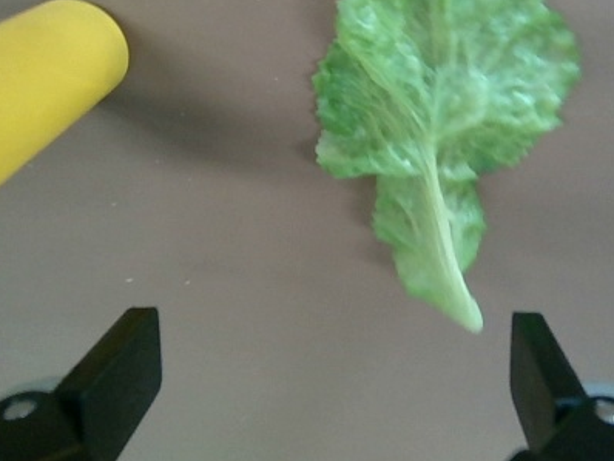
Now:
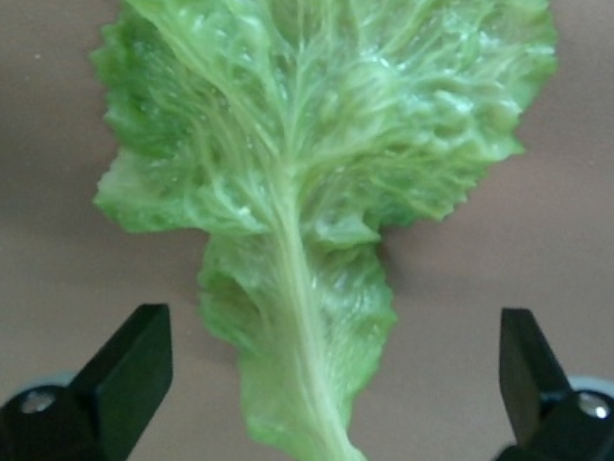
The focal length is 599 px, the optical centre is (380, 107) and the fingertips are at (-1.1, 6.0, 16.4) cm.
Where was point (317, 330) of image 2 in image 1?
[447, 230]
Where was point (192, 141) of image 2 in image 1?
[366, 124]
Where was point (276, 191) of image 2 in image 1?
[425, 151]
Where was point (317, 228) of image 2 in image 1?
[444, 172]
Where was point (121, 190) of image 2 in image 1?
[328, 154]
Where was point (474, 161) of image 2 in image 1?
[534, 130]
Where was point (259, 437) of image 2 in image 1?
[414, 291]
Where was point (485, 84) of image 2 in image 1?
[540, 86]
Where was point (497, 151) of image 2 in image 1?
[547, 124]
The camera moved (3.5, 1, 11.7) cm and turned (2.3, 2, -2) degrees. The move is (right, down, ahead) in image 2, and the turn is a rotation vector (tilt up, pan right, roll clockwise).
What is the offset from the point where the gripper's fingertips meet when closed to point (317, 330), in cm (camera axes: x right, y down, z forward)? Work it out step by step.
Same point in image 1: (447, 230)
Lens distortion: small
Without the rotation = (447, 230) rotated by (-2.3, -2, 2) degrees = (422, 257)
Disparity in x = 422 − 317 = 105 px
Pixels from centre = 422 − 380 = 42 px
Depth = (focal length × move right − pixels from centre × move ahead) ÷ disparity = (599 × 3.5 − 42 × 11.7) ÷ 105 = (2096.5 − 491.4) ÷ 105 = 1605.1 ÷ 105 = 15.3 cm
Right of the camera = (x − centre x) × depth ÷ focal length = (317 − 380) × 15.3 ÷ 599 = -1.6 cm
Down from the camera = (y − centre y) × depth ÷ focal length = (330 − 107) × 15.3 ÷ 599 = 5.7 cm
Offset = (right, down, depth) − fingertips = (-1.6, 5.7, 15.3) − (-1.1, 6.0, 16.4) = (-0.5, -0.3, -1.1) cm
If I closed now, would that point be between the fingertips? yes
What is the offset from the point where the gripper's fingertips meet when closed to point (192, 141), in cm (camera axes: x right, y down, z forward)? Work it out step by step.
Same point in image 1: (366, 124)
Lens distortion: small
Without the rotation = (366, 124) rotated by (-2.3, -2, 2) degrees = (344, 147)
Disparity in x = 344 − 192 = 152 px
Pixels from centre = 344 − 380 = -36 px
Depth = (focal length × move right − pixels from centre × move ahead) ÷ disparity = (599 × 3.5 − (-36) × 11.7) ÷ 152 = (2096.5 − (-421.2)) ÷ 152 = 2517.7 ÷ 152 = 16.6 cm
Right of the camera = (x − centre x) × depth ÷ focal length = (192 − 380) × 16.6 ÷ 599 = -5.2 cm
Down from the camera = (y − centre y) × depth ÷ focal length = (141 − 107) × 16.6 ÷ 599 = 0.9 cm
Offset = (right, down, depth) − fingertips = (-5.2, 0.9, 16.6) − (-1.1, 6.0, 16.4) = (-4.1, -5.1, 0.2) cm
If I closed now, would that point be between the fingertips? no
